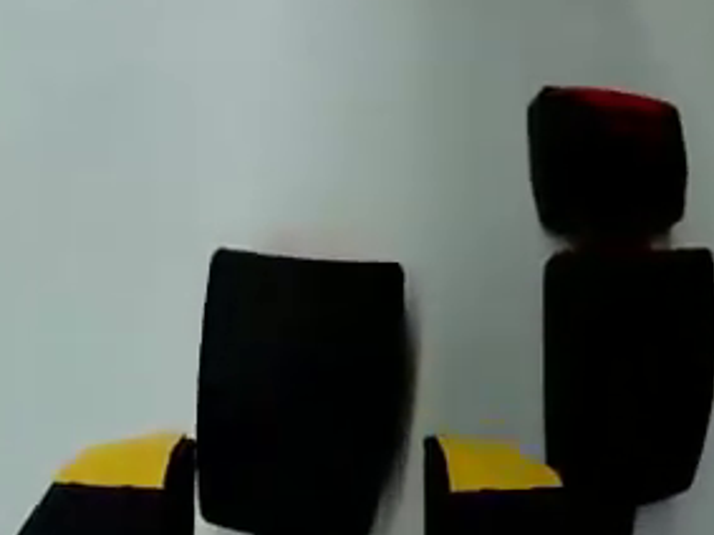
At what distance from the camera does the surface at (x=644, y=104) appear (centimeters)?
14.8 centimeters

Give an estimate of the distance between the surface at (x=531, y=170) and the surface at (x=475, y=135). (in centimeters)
2.2 centimeters

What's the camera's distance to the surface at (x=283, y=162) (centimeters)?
16.9 centimeters

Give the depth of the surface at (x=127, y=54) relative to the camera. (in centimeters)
17.7 centimeters

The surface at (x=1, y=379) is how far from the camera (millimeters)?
148 millimeters

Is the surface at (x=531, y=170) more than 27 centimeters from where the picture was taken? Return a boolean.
false

